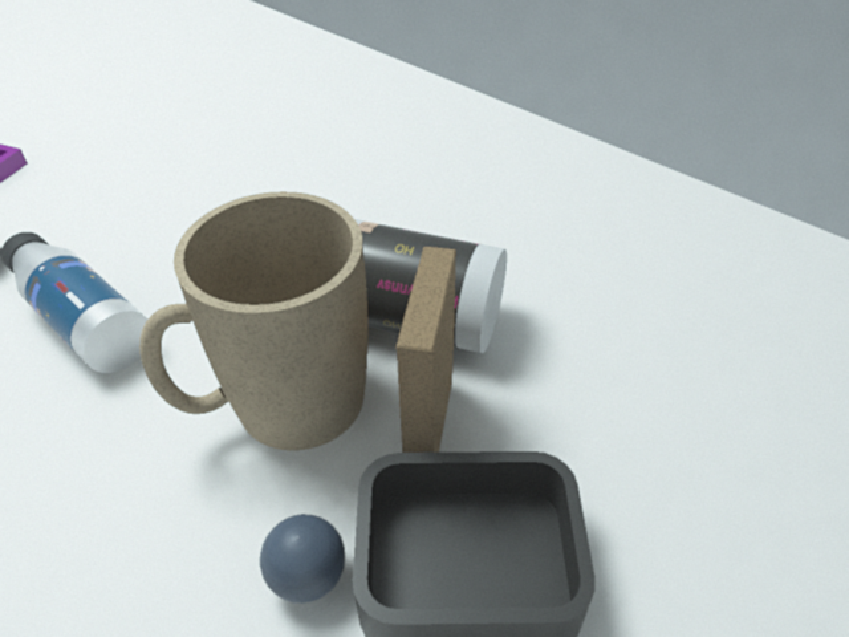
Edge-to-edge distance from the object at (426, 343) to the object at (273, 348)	26 mm
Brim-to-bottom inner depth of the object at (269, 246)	113 mm
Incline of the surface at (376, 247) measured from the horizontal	15 degrees
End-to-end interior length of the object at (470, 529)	93 mm
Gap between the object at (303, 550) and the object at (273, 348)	51 mm
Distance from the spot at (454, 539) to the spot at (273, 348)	131 mm
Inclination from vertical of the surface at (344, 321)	1 degree
